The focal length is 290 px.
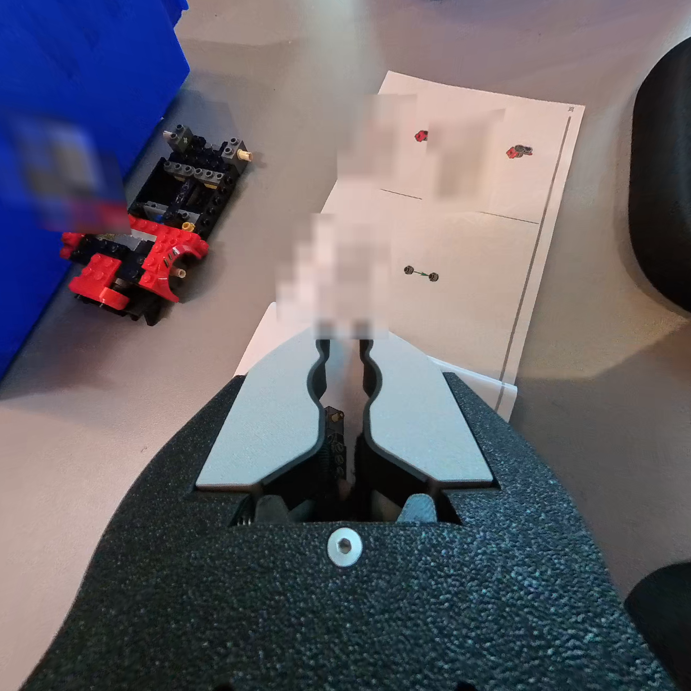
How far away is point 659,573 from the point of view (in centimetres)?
11.0

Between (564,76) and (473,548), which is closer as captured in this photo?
(473,548)

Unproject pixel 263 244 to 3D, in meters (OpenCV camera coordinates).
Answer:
(-0.050, -0.061, 0.176)

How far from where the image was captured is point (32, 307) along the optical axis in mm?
168

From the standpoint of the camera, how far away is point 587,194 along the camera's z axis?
0.162 metres

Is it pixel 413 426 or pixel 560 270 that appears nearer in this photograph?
pixel 413 426

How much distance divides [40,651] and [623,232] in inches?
13.29

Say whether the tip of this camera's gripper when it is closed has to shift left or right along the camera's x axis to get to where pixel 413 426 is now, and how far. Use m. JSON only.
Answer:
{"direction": "right", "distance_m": 0.018}

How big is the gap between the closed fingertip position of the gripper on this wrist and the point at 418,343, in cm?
3.8

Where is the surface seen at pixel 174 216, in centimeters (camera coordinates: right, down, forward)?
(-9.9, -7.4, 16.7)

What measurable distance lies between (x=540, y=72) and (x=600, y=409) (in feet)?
0.717

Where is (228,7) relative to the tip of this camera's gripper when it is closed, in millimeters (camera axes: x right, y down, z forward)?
(-102, -287, 109)

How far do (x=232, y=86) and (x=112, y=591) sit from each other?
0.300 metres

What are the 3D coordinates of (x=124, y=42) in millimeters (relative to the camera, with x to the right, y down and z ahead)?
(-130, -178, 170)

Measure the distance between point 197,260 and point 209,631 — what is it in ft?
0.590

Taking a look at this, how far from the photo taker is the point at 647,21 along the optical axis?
19.5 cm

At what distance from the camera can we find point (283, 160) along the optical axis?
0.194m

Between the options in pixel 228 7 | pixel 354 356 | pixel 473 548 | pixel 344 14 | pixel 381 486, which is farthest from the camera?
pixel 228 7

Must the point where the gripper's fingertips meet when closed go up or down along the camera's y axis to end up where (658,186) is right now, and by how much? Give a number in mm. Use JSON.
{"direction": "up", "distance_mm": 71}

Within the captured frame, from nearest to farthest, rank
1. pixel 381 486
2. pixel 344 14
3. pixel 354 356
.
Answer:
1. pixel 381 486
2. pixel 354 356
3. pixel 344 14

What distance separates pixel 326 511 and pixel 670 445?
0.148 m

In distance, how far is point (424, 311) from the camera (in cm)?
15.1

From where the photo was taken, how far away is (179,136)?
18.9cm

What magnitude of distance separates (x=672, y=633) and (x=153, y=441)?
0.719ft

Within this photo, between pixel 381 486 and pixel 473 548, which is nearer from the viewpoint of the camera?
pixel 473 548

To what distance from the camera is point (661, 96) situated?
0.522 feet

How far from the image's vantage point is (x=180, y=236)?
165mm
